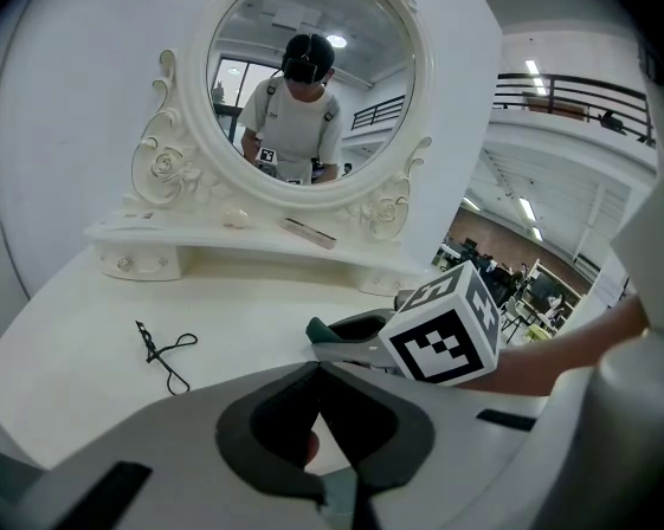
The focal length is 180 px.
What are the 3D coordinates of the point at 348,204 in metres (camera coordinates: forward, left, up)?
(0.422, -0.041, 0.147)

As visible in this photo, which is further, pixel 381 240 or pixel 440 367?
pixel 381 240

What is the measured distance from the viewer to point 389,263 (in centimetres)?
40.3

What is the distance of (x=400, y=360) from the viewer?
11.9cm

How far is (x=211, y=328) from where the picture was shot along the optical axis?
0.206 meters

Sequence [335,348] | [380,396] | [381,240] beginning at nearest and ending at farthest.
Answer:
[380,396] → [335,348] → [381,240]

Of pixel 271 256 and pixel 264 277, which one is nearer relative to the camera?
pixel 264 277

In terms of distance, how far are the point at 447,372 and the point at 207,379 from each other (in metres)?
0.227

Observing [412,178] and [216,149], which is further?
[412,178]

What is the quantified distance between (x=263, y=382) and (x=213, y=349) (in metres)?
0.165

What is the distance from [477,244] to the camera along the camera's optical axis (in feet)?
13.153

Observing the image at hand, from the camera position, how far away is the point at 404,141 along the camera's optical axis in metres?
0.383

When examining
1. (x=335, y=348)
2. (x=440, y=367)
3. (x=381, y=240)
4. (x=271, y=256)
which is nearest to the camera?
(x=440, y=367)

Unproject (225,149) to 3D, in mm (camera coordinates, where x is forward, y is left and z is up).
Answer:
(265, 190, 216)

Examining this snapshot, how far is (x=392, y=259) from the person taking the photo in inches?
17.16

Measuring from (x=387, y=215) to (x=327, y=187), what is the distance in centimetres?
17.6

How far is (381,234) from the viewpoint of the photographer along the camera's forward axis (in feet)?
1.631

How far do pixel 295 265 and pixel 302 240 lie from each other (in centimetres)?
10.7

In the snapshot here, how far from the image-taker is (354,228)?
1.518ft

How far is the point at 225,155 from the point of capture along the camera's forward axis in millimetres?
269

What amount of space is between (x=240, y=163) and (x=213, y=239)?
0.159m

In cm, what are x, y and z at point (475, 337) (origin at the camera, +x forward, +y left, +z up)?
(9.1, -9.0, -4.3)

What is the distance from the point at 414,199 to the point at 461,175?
0.277 meters
